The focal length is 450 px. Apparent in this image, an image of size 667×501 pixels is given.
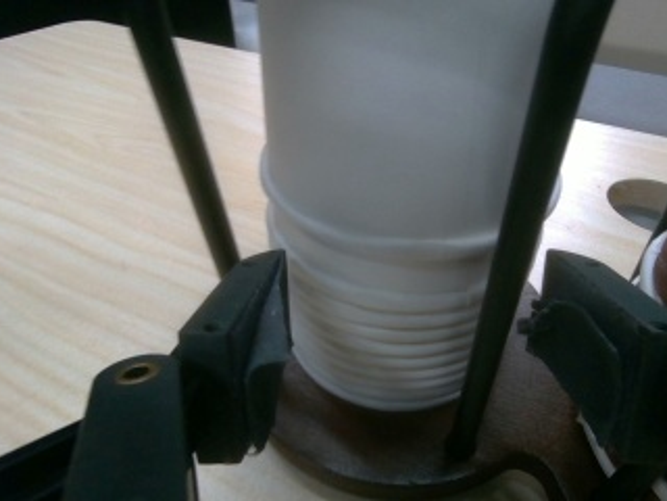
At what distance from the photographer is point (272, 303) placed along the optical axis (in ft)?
0.275

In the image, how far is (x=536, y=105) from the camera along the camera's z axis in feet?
0.195

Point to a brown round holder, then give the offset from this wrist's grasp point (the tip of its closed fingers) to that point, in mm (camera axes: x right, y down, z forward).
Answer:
(392, 447), offset (-3, 47, 11)

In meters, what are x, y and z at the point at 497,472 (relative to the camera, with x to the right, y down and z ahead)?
(0.045, 0.061, 0.121)

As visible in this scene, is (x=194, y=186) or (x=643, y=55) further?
(x=643, y=55)

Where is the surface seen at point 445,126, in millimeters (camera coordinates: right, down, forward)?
(16, -18, 65)

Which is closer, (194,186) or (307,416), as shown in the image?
(194,186)

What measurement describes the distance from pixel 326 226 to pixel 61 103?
32.6 cm

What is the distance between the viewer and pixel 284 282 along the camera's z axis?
0.093 m

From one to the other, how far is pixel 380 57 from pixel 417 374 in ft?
0.250

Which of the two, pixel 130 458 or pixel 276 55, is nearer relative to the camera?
pixel 130 458

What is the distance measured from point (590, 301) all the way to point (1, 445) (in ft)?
0.546

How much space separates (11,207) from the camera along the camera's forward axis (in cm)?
23.8

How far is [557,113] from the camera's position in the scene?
5.8cm

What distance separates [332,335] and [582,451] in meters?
0.078

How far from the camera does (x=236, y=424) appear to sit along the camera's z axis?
0.228 ft

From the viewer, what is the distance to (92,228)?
22.1 cm

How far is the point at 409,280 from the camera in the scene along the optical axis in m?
0.081
